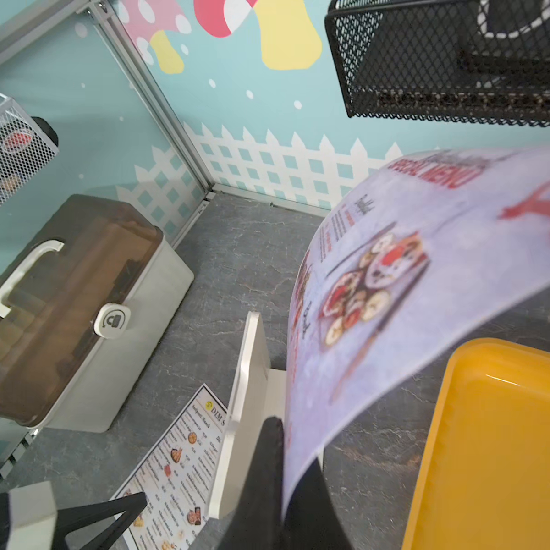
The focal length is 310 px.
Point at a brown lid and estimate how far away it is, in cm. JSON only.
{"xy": [8, 360], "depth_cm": 38.8}
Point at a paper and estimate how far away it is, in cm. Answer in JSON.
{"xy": [173, 474], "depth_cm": 46.6}
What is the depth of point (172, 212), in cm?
80.0
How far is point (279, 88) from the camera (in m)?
0.504
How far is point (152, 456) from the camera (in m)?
0.490
